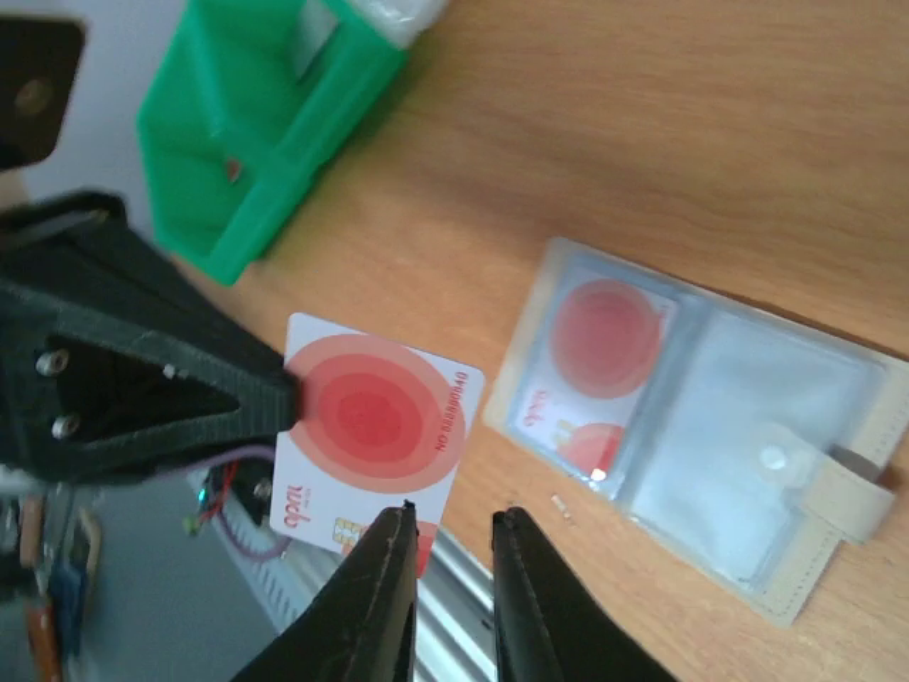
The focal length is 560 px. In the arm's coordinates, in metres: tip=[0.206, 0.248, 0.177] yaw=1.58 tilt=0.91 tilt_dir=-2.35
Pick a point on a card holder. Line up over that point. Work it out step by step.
Card holder: pixel (753, 439)
Going straight down, the gripper lands at: (735, 469)
Offset right in the image ≈ 0.007 m
Offset up in the image ≈ 0.012 m
Image right, in the arm's axes = (cos(yaw), sin(yaw)) = (cos(1.58), sin(1.58)) = (-0.009, 1.000)
Image up, in the arm's axes = (-sin(yaw), cos(yaw)) = (-1.000, -0.009)
Move = offset right * image right + offset up * image up = 0.007 * (-0.009, 1.000) + 0.012 * (-1.000, -0.009) = (-0.012, 0.007) m
Target = tip + move = (0.206, 0.248) + (-0.012, 0.007) = (0.194, 0.255) m
Distance to move = sqrt((-0.012)^2 + 0.007^2) = 0.014 m
Lined up before the move (within 0.02 m)? 0.014 < 0.02, so yes
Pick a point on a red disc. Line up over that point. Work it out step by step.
Red disc: pixel (604, 340)
Going straight down, the gripper lands at: (735, 469)
Offset right in the image ≈ -0.051 m
Offset up in the image ≈ 0.054 m
Image right, in the arm's axes = (cos(yaw), sin(yaw)) = (cos(1.58), sin(1.58)) = (-0.009, 1.000)
Image up, in the arm's axes = (-sin(yaw), cos(yaw)) = (-1.000, -0.009)
Move = offset right * image right + offset up * image up = -0.051 * (-0.009, 1.000) + 0.054 * (-1.000, -0.009) = (-0.054, -0.051) m
Target = tip + move = (0.206, 0.248) + (-0.054, -0.051) = (0.152, 0.197) m
Distance to move = sqrt((-0.054)^2 + (-0.051)^2) = 0.074 m
Lined up before the move (within 0.02 m)? 0.074 >= 0.02, so no
